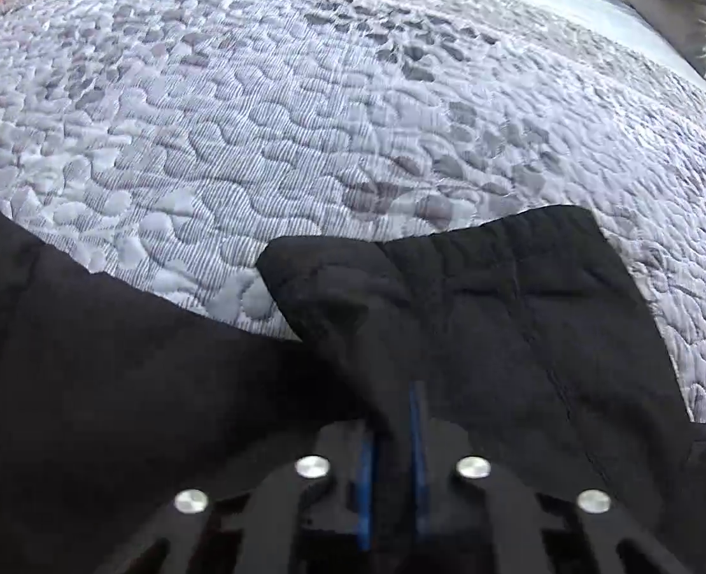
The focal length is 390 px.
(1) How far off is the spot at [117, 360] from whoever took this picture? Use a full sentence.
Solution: From the lens, the spot at [117, 360] is about 12.6 cm away.
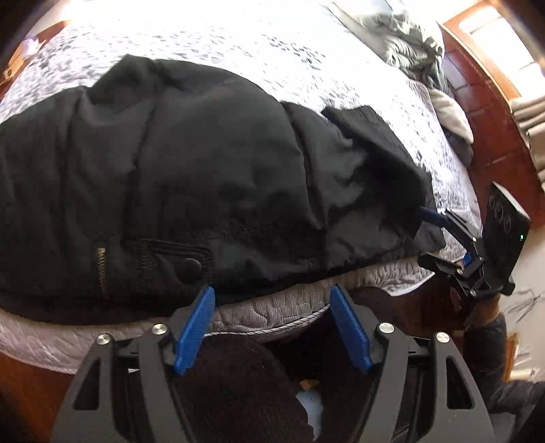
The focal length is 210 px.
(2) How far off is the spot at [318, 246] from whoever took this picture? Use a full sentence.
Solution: From the lens, the spot at [318, 246] is about 18.8 cm away.
